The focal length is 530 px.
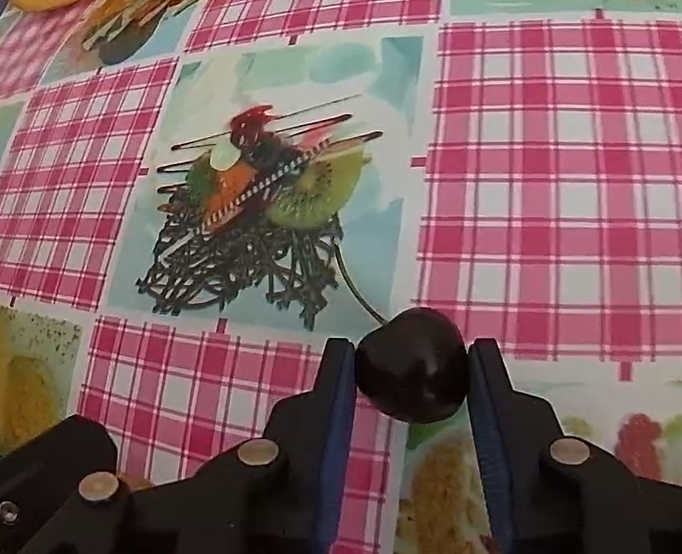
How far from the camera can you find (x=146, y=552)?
71 millimetres

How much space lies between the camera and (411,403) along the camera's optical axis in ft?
0.37

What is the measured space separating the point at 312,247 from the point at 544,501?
0.11m

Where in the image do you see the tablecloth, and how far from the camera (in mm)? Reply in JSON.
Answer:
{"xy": [604, 180], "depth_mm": 138}

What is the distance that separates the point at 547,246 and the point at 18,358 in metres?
0.21

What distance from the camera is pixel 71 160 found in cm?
22.5

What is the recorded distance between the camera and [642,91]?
14.2 cm

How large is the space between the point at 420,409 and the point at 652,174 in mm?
97

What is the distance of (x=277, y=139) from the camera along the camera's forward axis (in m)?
0.18

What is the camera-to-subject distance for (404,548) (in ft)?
0.41

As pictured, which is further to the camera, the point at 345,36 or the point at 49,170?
the point at 49,170

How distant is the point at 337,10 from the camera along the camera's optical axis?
19.6 cm

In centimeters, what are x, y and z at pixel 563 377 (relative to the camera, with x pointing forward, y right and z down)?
(12.6, 5.7, 2.7)

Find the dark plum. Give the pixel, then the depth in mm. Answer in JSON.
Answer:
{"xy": [409, 374], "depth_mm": 112}

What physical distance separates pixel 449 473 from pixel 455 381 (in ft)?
0.11

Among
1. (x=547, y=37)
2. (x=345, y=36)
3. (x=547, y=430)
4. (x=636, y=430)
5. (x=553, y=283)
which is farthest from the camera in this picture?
(x=345, y=36)

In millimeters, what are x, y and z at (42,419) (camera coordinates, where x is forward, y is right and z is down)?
(181, -121, 60)

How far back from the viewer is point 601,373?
12.2 cm

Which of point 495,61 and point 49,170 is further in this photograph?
point 49,170
